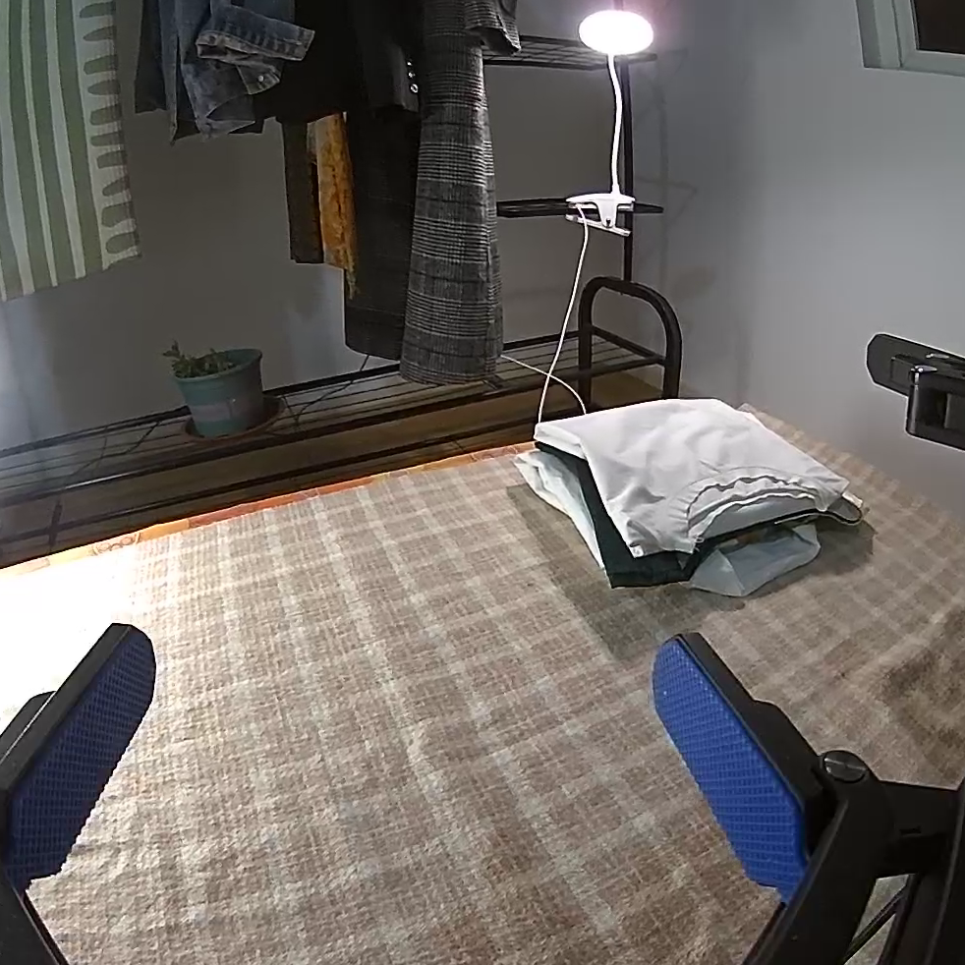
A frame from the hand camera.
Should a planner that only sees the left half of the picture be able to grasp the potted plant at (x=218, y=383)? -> yes
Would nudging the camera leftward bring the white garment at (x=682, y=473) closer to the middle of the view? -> no
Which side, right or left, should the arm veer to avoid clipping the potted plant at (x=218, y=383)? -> right
